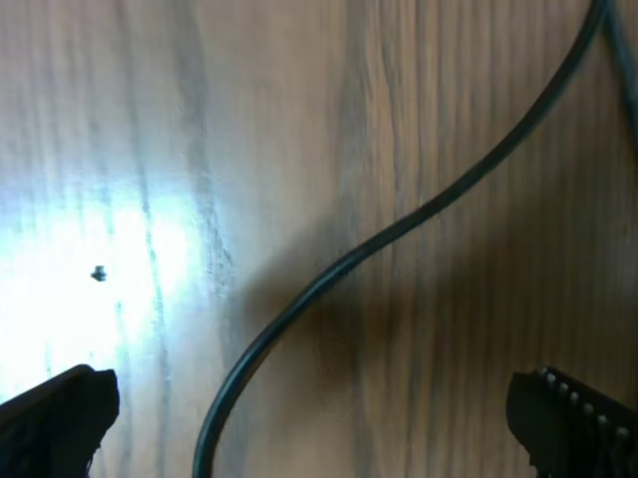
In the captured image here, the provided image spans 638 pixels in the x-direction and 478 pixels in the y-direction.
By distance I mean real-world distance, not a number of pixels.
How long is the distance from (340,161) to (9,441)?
0.365 feet

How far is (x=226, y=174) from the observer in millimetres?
142

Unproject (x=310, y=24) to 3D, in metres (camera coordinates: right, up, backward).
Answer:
(-0.003, 0.070, -0.140)

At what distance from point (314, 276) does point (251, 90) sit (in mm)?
65

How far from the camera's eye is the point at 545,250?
0.148m

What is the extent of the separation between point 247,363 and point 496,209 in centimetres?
9.9

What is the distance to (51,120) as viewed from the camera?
13.9 centimetres

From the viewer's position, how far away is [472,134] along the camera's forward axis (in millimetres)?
144

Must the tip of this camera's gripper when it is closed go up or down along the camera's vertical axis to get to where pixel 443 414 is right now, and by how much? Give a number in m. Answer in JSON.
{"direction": "down", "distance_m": 0.028}

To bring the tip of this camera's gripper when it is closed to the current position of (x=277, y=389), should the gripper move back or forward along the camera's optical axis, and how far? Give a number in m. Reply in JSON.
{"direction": "forward", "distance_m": 0.053}

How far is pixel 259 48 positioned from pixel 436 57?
2.28 inches

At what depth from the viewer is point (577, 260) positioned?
0.149 m

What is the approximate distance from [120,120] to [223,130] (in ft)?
0.111

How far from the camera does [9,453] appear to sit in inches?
2.49

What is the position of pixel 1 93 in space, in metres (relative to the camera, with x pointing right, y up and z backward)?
(-0.103, 0.047, -0.138)

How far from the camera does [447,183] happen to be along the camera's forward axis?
0.475 ft

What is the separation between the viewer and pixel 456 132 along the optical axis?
5.66 inches

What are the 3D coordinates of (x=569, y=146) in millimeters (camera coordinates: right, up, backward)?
(84, 31, -145)

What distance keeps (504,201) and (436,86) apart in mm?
44

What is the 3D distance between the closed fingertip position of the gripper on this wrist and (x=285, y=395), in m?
0.058

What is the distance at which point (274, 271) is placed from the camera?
0.145 m

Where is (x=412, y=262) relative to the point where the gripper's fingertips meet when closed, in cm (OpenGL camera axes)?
(3.4, 2.6, -5.2)
